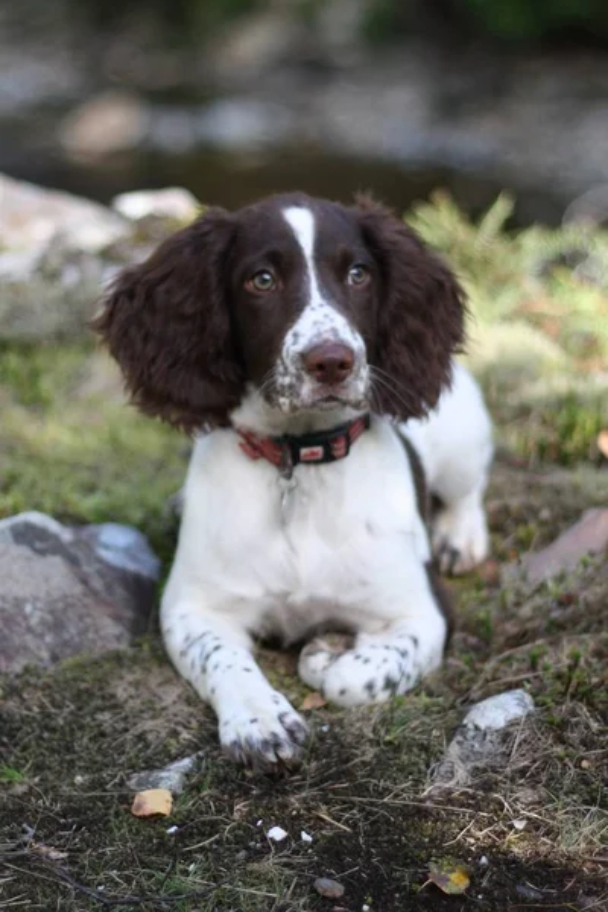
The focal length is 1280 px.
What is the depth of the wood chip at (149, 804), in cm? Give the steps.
Edges: (131, 804), (172, 804)
True size ≈ 8.6 cm
Size in the image = 172 − 131 = 41 px
Depth = focal length × true size ÷ size in the image = 1280 × 8.6 ÷ 41 = 268.5 cm
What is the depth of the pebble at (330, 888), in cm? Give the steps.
Edges: (313, 883), (344, 893)
True size ≈ 6.1 cm
Size in the image = √((344 − 313)² + (893 − 883)²) = 33 px
Depth = focal length × true size ÷ size in the image = 1280 × 6.1 ÷ 33 = 236.6 cm
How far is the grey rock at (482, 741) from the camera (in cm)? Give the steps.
Edges: (519, 689), (432, 793)
True size ≈ 30.7 cm
Size in the image = √((519 − 432)² + (793 − 689)²) = 136 px
Depth = focal length × true size ÷ size in the image = 1280 × 30.7 ÷ 136 = 288.9 cm
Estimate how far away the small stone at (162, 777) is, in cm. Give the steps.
Edges: (126, 785), (198, 761)
True size ≈ 16.7 cm
Size in the image = √((198 − 126)² + (785 − 761)²) = 76 px
Depth = focal length × true size ÷ size in the image = 1280 × 16.7 ÷ 76 = 281.3 cm
